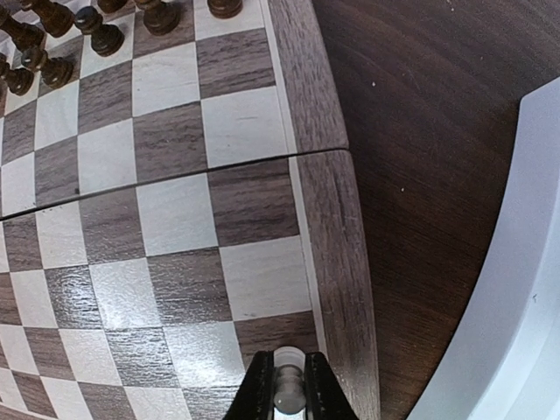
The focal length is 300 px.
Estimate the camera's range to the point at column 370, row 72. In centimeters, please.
13.7 cm
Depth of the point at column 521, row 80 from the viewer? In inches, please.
5.4 in
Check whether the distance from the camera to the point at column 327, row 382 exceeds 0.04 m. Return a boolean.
true
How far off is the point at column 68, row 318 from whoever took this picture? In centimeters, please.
10.7 cm
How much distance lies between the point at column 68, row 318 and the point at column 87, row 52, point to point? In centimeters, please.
12.9 cm
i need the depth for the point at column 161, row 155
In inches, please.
4.3 in
